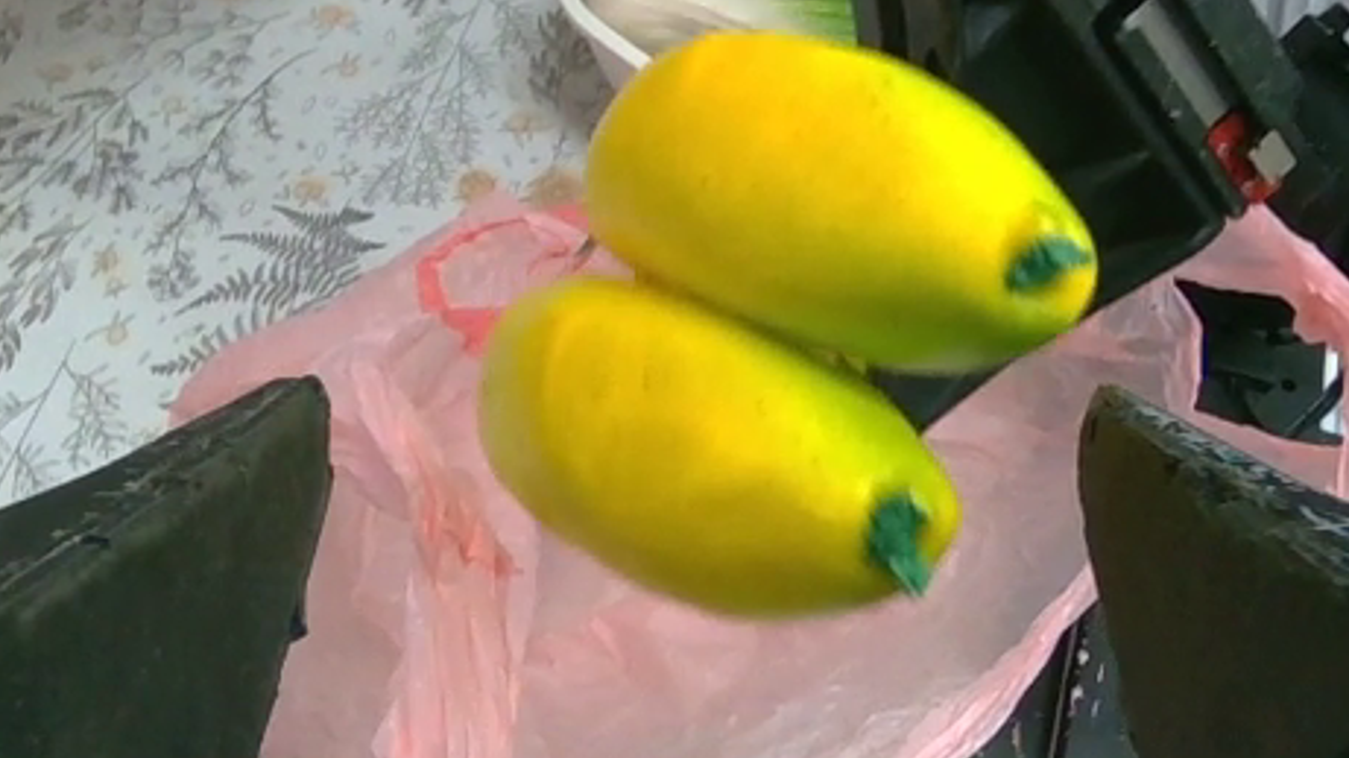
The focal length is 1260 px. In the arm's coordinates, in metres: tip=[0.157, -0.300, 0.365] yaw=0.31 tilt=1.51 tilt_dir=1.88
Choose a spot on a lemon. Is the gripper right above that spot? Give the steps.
Lemon: pixel (692, 446)
Going straight down, the gripper lands at: (693, 411)
Offset right in the picture ≈ 0.000 m
Offset up in the picture ≈ -0.015 m
Picture right, in the arm's axes = (cos(yaw), sin(yaw)) = (cos(0.31), sin(0.31)) = (0.952, 0.305)
Picture up, in the arm's axes = (-sin(yaw), cos(yaw)) = (-0.305, 0.952)
Move = offset right × picture right + offset up × picture up = 0.000 × (0.952, 0.305) + (-0.015) × (-0.305, 0.952) = (0.005, -0.014) m
Target = tip + move = (0.157, -0.300) + (0.005, -0.014) = (0.162, -0.314) m
Distance to move = √(0.005² + (-0.014)²) = 0.015 m
Lined up (within 0.02 m)? 0.015 < 0.02, so yes
